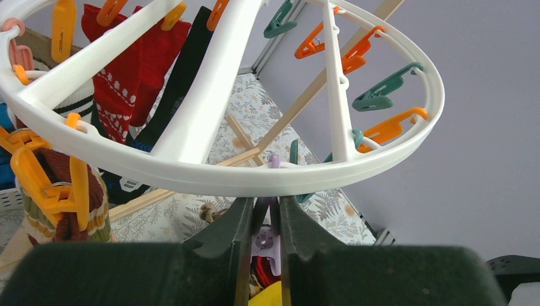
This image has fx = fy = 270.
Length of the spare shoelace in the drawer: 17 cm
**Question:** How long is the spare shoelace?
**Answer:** The spare shoelace is 17 cm long.

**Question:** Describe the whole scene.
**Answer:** A white round drying rack with orange and teal clips fills the upper part of the view, with red and other patterned fabric items at the left. Dark gripper fingers reach in from the bottom. Behind them are wooden bars, a pale patterned surface and a plain grayish-purple wall.

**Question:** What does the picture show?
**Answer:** A white plastic hanging dryer with colorful clips is seen up close above a dark gripper, with socks and other fabric items hanging at the left.

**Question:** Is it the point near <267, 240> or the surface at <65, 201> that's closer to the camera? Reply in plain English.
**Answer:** The nearer to the camera, of the point near <267, 240> and the surface at <65, 201>, is the point near <267, 240>.

